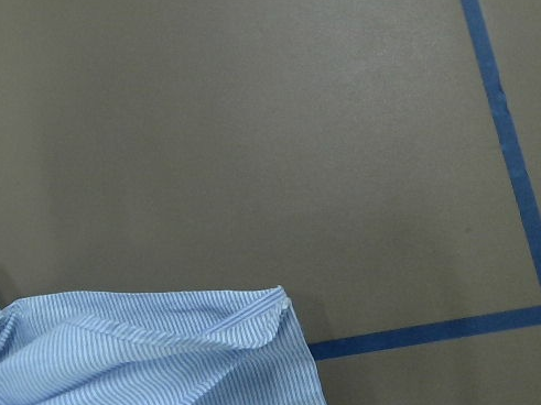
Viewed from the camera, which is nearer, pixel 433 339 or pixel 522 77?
pixel 433 339

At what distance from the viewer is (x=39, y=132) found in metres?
0.338

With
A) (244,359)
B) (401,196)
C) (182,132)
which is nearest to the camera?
(244,359)

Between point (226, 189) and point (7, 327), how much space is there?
16.0 centimetres

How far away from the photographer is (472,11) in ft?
1.047

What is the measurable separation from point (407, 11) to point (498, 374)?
0.219 meters

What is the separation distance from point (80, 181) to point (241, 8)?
15.5cm

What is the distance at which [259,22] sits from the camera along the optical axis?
1.097 feet

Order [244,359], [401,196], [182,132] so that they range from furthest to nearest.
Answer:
[182,132] > [401,196] > [244,359]

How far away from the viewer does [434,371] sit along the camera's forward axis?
11.09 inches

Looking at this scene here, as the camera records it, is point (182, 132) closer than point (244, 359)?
No

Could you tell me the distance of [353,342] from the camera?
11.40 inches

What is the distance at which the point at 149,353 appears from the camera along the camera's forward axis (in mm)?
280

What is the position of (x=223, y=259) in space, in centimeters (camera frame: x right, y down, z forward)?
(-2.9, 3.4, 30.6)

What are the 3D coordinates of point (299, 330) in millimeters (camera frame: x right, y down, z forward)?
(16, 71, 280)

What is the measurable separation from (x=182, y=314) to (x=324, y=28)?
0.656 feet

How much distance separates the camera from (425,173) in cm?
30.3

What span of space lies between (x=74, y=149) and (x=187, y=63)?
3.71 inches

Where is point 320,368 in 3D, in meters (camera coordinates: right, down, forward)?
(0.028, 0.094, 0.289)

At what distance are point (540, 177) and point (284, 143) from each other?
146mm

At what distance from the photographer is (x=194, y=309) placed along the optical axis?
0.299 metres

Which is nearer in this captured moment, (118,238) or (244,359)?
(244,359)

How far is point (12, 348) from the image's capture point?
0.997ft
